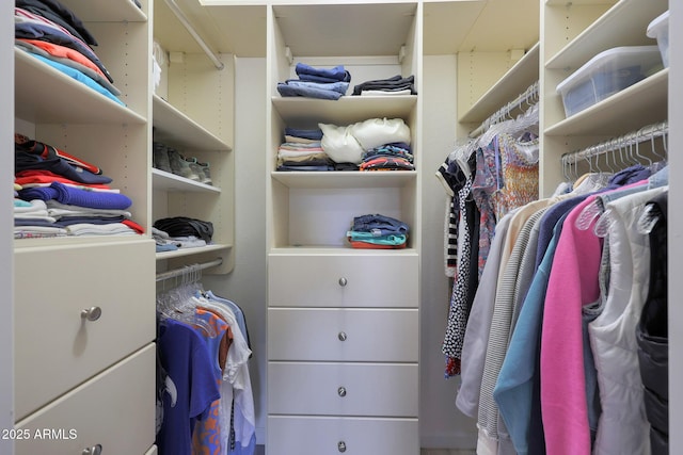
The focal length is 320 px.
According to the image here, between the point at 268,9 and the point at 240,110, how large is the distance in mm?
588

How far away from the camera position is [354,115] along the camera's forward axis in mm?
1620

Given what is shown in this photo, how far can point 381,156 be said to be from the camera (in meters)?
1.47

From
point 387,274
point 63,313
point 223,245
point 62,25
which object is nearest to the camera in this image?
point 63,313

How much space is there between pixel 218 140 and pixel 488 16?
1.39 meters

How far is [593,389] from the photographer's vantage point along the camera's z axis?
2.24ft

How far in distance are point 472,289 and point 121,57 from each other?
1455mm

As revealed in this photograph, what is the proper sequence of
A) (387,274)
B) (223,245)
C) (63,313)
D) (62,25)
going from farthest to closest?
(223,245)
(387,274)
(62,25)
(63,313)

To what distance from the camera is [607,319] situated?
65cm

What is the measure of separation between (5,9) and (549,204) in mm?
1156

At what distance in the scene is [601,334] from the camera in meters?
0.65

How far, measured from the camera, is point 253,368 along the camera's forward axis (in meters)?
1.90

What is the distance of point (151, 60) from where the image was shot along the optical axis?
3.40 ft

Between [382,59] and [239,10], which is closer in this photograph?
[239,10]

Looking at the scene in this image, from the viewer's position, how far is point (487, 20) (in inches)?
59.4

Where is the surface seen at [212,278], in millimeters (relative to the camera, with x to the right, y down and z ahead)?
(-738, 294, 1864)

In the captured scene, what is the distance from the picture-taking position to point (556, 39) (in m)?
1.07

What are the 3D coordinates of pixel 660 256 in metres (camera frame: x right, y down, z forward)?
(0.55, 0.05, 0.56)

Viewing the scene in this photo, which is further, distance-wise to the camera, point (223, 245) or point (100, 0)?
point (223, 245)

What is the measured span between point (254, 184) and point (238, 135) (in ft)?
0.96

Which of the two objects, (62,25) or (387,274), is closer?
(62,25)

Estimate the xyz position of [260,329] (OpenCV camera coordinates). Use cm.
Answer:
(-47, 59, 188)

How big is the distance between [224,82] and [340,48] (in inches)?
26.0
